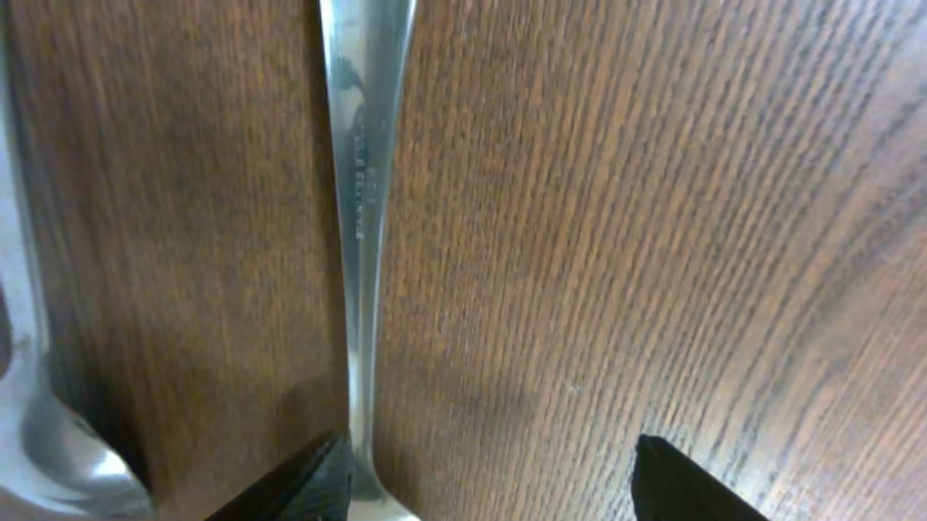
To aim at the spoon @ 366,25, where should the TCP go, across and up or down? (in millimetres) 22 mm left and 75 mm up, then it's aligned.
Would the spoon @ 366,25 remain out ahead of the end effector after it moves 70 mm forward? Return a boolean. False
